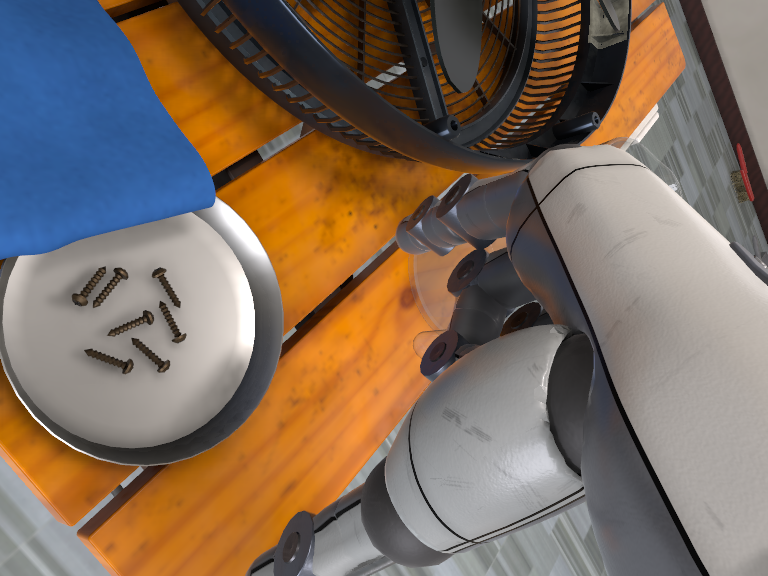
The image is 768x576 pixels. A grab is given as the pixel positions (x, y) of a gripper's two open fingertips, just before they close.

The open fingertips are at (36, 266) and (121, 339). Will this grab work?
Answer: No

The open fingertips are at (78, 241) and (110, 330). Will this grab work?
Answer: No

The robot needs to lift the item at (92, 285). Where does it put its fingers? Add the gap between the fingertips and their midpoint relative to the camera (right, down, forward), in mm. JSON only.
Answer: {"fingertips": [[60, 320], [125, 254]], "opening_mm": 43, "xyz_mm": [-134, -1, 301]}

